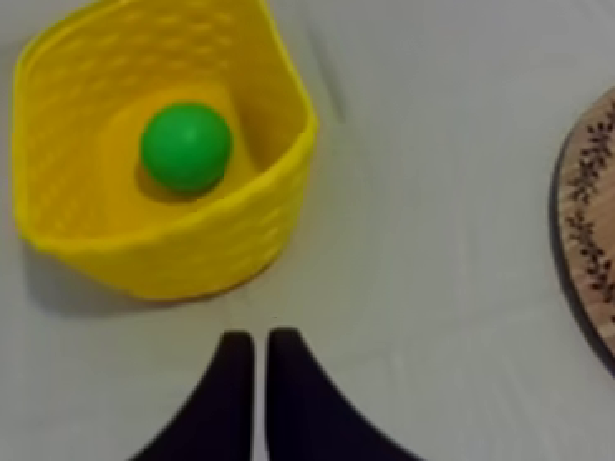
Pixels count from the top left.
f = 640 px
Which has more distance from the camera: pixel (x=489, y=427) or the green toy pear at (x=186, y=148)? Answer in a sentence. The green toy pear at (x=186, y=148) lies farther out.
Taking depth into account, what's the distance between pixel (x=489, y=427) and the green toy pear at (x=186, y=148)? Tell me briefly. 27.7 cm or so.
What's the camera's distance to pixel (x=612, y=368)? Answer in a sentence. It's about 38.3 cm away.
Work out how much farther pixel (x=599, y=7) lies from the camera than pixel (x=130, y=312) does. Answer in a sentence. The gap is 10.5 cm.
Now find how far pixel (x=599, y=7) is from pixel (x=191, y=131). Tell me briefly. About 41.3 cm.
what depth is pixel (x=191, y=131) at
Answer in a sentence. It's 44.4 cm away.
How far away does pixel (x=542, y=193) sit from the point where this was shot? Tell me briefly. 46.0 cm from the camera.
